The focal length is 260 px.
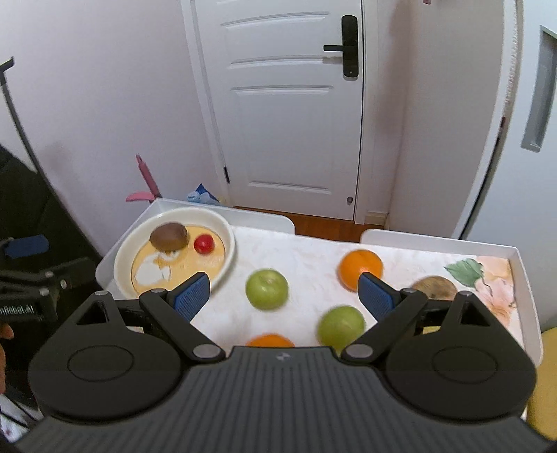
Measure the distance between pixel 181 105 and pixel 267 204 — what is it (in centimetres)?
78.2

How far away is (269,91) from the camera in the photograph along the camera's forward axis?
3.668 ft

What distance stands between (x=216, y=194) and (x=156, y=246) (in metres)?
1.213

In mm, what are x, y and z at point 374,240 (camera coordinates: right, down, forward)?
(137, 37, 366)

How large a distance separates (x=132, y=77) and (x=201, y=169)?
2.232 feet

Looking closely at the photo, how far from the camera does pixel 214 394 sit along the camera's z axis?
0.042 m

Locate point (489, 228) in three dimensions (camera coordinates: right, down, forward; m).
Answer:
(0.384, 0.024, 0.364)

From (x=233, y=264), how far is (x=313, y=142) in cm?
98.6

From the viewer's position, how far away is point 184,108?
1125 millimetres

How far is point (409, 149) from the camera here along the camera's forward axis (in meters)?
0.899

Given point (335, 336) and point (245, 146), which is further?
point (245, 146)

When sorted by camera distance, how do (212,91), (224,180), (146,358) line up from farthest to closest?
(224,180) > (212,91) > (146,358)

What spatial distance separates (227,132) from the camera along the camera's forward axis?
1.329 metres

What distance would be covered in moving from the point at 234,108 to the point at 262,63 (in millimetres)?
285

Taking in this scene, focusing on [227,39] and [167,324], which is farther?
[227,39]

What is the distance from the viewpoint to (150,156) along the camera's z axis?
38.59 inches

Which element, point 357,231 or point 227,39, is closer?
point 227,39

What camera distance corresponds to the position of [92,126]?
2.172ft

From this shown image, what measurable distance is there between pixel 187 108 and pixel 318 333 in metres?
1.220

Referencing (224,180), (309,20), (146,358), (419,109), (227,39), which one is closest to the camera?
(146,358)

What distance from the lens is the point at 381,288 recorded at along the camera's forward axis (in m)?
0.107

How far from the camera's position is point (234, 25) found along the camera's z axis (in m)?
0.924

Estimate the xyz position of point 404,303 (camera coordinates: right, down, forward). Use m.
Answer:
(0.043, 0.031, 0.080)
